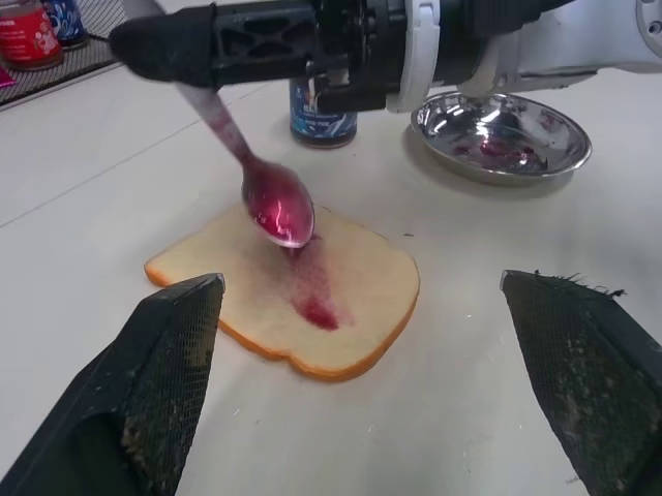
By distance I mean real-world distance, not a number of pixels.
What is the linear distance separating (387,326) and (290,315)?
0.158ft

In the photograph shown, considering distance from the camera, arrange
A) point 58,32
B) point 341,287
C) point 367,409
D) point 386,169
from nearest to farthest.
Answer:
point 367,409, point 341,287, point 386,169, point 58,32

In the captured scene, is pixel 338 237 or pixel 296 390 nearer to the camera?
pixel 296 390

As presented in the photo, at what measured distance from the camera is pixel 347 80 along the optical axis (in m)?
0.15

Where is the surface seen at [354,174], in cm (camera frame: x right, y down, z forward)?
(1.8, -6.0, 30.7)

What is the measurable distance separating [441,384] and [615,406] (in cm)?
13.0

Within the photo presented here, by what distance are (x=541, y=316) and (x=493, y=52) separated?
0.376 feet

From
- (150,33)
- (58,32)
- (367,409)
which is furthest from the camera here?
(58,32)

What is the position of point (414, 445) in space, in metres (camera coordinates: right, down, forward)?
(0.035, 0.080, 0.168)

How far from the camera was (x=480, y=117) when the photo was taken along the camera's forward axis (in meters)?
0.35

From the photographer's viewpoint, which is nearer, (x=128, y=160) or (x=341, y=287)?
(x=341, y=287)

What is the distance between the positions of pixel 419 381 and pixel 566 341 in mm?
121

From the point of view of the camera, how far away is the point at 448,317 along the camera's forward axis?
8.46 inches

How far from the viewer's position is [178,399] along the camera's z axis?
0.07 meters

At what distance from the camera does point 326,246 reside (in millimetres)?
238

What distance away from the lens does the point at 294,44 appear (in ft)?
0.47

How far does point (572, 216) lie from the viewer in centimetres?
27.8

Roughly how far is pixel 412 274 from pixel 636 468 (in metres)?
0.17

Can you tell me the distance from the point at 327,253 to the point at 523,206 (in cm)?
15.0

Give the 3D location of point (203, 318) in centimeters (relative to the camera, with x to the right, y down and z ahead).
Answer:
(-2.7, 1.4, 8.9)

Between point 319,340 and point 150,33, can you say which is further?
point 319,340

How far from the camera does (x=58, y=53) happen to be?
432 millimetres

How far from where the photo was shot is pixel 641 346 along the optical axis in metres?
0.06
